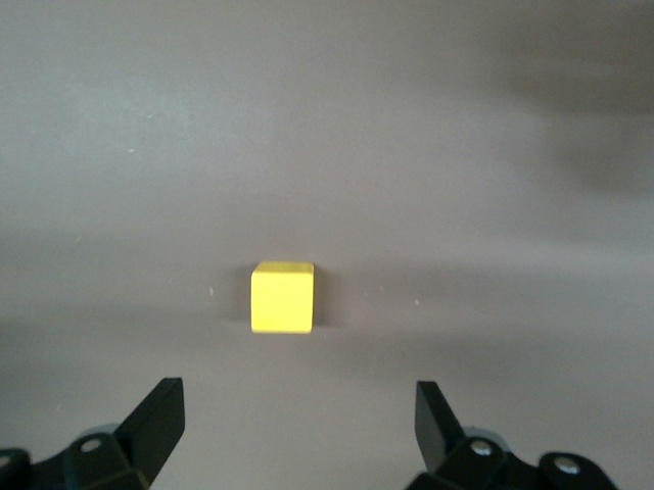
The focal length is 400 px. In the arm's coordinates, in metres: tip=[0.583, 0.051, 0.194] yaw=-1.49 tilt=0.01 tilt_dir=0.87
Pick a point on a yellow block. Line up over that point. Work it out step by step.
Yellow block: at (282, 285)
Going straight down, the gripper lands at: (317, 287)
Error right in the image ≈ -0.026 m
Error up in the image ≈ 0.012 m
Image right, in the arm's axes = (cos(yaw), sin(yaw)) = (cos(-1.49), sin(-1.49)) = (0.081, -0.997)
Image up, in the arm's axes = (-sin(yaw), cos(yaw)) = (0.997, 0.081)
Move = error right · image right + error up · image up = -0.026 · (0.081, -0.997) + 0.012 · (0.997, 0.081) = (0.010, 0.027) m
New position = tip + move = (0.583, 0.051) + (0.010, 0.027) = (0.593, 0.078) m
Length of the move = √(0.010² + 0.027²) = 0.029 m
Lined up before moving (within 0.02 m)? 0.029 ≥ 0.02, so no
